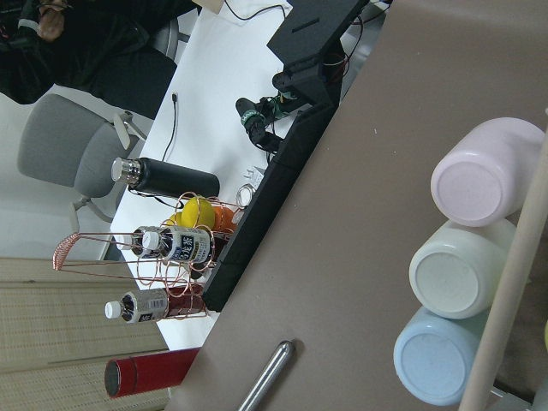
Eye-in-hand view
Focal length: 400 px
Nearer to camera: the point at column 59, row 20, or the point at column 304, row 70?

The point at column 304, row 70.

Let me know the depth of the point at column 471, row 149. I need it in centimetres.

27.6 centimetres.

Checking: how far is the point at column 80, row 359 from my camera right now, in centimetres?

151.0 centimetres.

